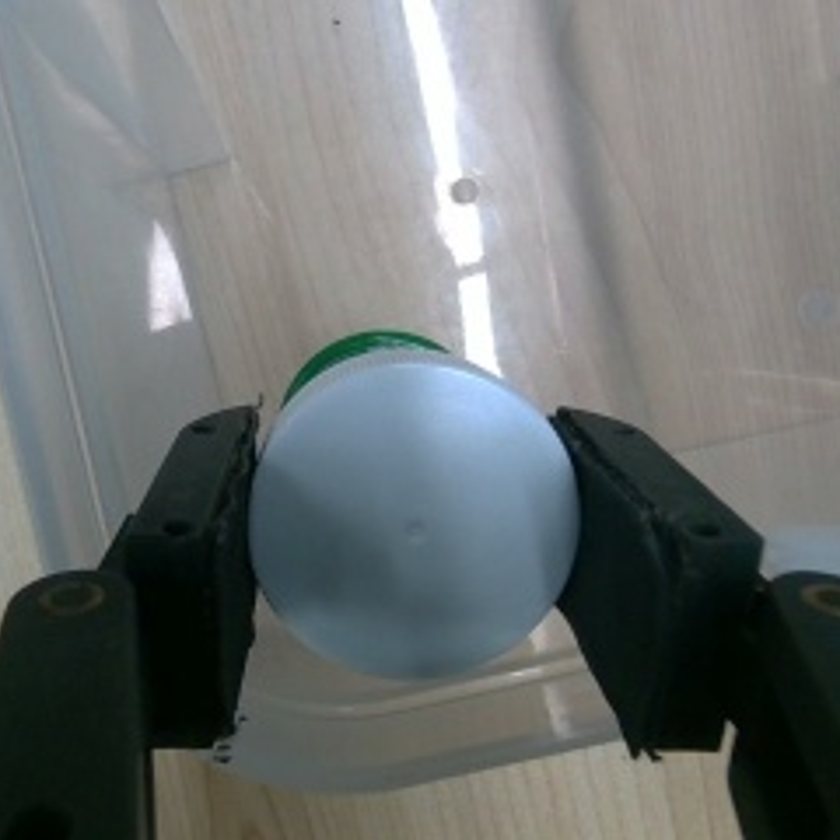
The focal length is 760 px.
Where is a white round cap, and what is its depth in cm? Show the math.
Position in the image: (414, 481)
Edges: (413, 351), (413, 677)
Size in the image = 677 − 351 = 326 px
True size ≈ 3.9 cm
Depth = focal length × true size ÷ size in the image = 760 × 3.9 ÷ 326 = 9.1 cm
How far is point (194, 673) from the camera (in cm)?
7.5
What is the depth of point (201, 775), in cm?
19.6
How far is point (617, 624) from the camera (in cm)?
8.1
